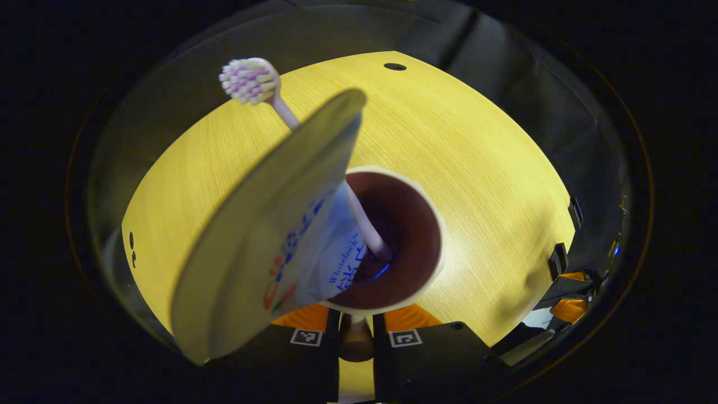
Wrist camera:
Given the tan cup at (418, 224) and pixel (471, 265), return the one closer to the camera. tan cup at (418, 224)
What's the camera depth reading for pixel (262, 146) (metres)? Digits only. 0.211
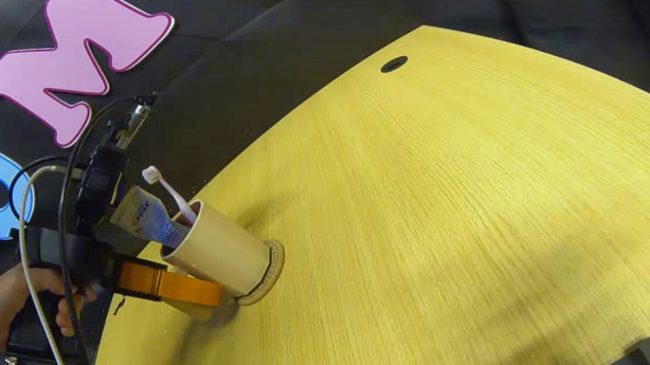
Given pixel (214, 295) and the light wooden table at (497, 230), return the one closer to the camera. light wooden table at (497, 230)
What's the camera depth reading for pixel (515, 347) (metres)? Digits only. 0.140
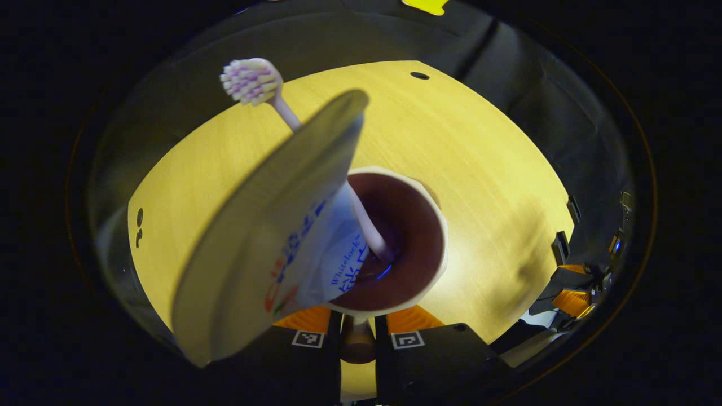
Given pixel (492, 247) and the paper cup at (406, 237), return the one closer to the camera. paper cup at (406, 237)
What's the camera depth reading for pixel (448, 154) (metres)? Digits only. 0.250
